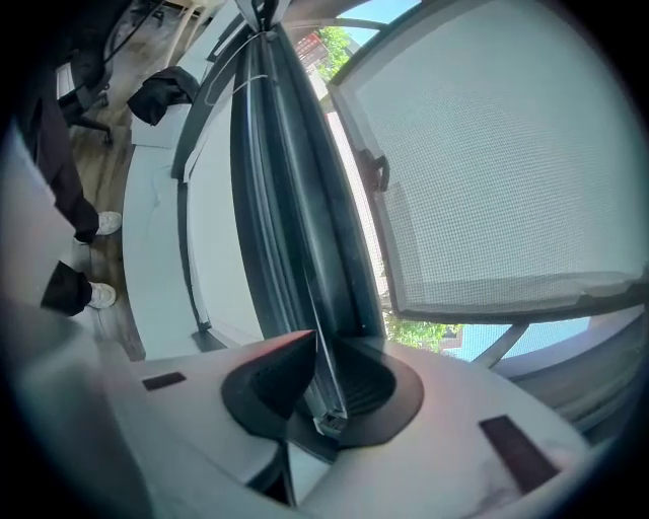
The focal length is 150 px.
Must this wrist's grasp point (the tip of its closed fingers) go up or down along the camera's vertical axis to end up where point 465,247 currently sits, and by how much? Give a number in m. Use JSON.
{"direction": "up", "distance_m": 0.070}

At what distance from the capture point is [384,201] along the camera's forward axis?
1.249ft

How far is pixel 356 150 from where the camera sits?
370mm

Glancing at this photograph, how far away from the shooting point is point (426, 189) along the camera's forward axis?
29.4 cm

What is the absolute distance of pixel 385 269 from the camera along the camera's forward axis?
37.4 cm

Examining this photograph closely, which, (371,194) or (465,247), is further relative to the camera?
(371,194)

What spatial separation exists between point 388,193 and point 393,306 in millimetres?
298

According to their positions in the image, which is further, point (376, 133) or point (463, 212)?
point (376, 133)

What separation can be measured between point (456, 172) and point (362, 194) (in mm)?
228

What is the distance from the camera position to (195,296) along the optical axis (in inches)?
25.76

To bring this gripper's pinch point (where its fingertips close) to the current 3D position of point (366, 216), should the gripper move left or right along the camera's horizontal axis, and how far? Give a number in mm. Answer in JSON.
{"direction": "right", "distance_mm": 116}

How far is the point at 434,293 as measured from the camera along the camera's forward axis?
12.47 inches

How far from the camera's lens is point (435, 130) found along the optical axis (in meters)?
0.236

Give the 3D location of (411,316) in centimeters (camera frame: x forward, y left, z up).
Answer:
(33.4, -21.3, -15.1)

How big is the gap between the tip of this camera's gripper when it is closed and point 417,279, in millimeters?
341

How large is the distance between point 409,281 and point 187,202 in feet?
3.758

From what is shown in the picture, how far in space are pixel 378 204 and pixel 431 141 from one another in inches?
7.79

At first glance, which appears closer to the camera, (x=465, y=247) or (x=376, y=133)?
(x=465, y=247)

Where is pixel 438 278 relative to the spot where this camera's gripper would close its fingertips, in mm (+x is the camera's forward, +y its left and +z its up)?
(200, -271, 1)

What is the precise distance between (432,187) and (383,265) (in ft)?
0.717

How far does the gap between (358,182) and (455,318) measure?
0.401 meters

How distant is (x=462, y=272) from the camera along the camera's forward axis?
10.29 inches

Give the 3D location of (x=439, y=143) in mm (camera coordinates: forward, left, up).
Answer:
(241, -250, 245)

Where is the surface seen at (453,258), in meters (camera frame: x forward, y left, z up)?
(0.274, -0.279, -0.007)

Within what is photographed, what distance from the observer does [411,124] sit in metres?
0.272
